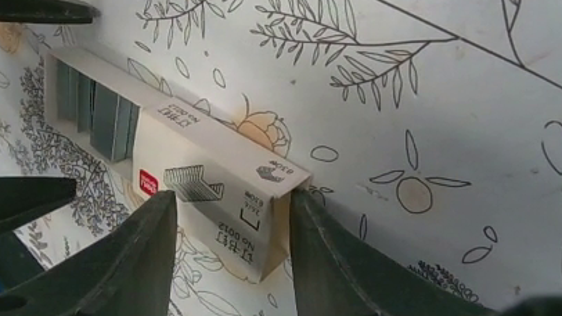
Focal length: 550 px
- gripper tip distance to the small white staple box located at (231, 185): 0.2 inches
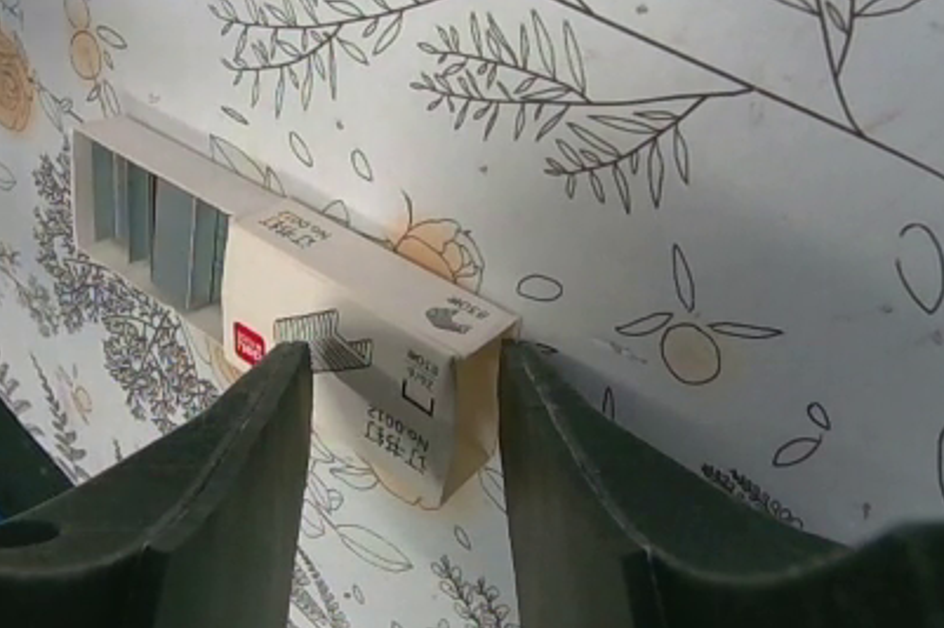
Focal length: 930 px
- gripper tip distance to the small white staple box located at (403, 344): 0.2 inches
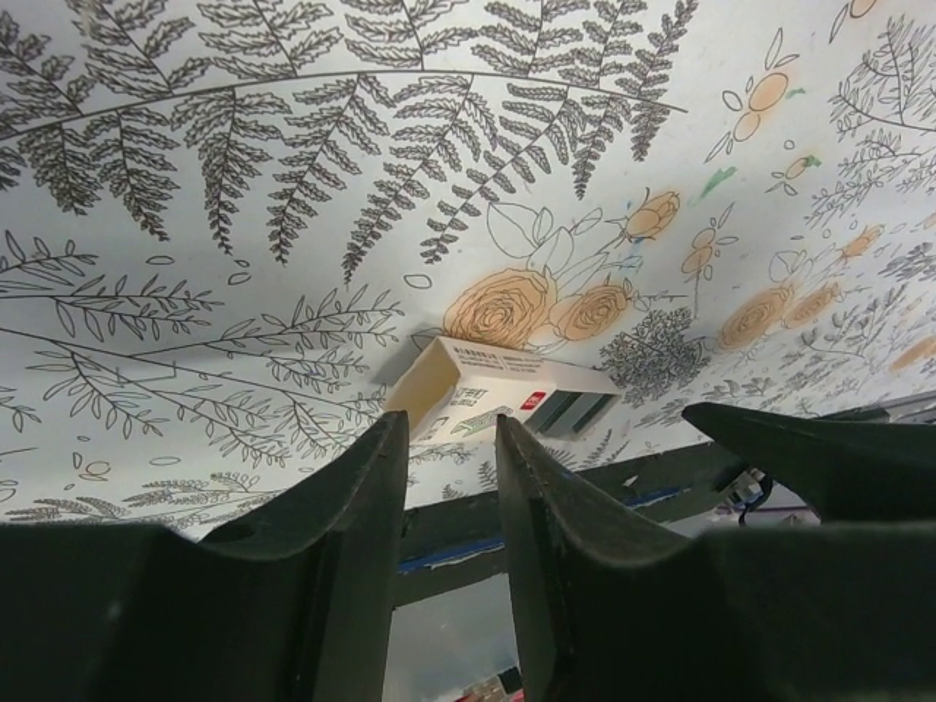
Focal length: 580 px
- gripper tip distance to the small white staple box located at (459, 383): 0.6 inches
